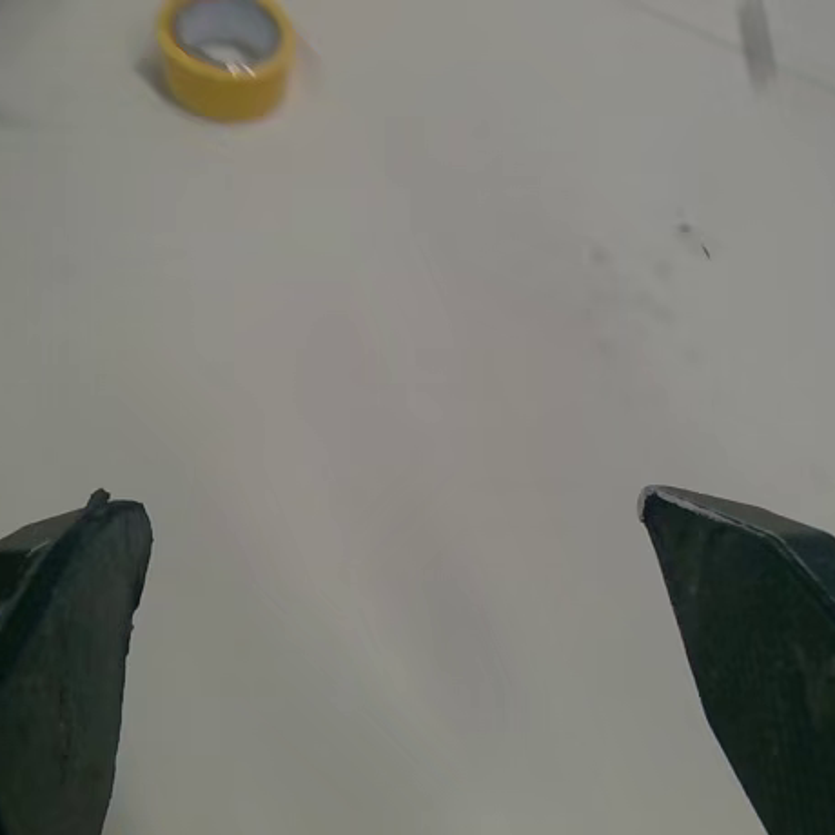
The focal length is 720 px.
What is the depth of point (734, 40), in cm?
30.8
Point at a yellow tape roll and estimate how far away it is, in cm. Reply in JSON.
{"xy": [227, 49], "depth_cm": 24.2}
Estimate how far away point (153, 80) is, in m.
0.242
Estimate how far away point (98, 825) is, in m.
0.076
